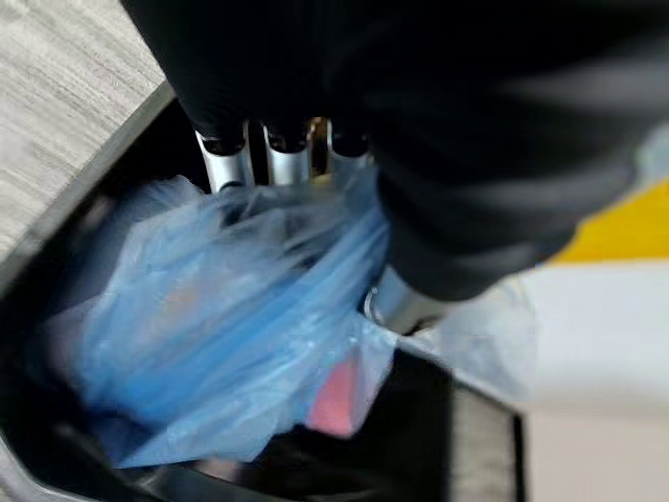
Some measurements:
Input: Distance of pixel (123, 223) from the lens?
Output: 148 mm
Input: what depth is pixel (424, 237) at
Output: 65 mm
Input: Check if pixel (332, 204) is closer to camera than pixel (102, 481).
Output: yes
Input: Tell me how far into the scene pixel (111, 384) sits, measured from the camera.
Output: 145 mm
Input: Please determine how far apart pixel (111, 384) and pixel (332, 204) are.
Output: 127 mm
